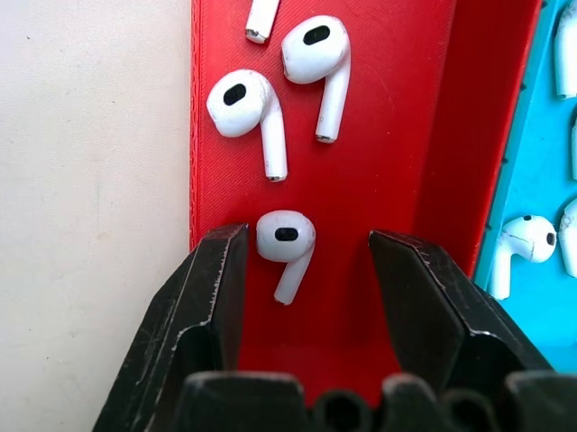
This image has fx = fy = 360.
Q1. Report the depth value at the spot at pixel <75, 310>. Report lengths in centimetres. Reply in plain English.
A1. Maybe 10.8 cm.

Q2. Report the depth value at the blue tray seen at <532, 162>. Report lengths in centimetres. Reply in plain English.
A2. Maybe 10.9 cm.

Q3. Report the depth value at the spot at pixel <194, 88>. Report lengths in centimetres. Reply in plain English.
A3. Maybe 9.4 cm.

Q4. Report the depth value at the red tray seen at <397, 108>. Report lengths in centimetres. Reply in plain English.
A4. Maybe 10.0 cm.

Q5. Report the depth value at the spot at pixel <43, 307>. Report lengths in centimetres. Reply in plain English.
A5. Maybe 10.7 cm.

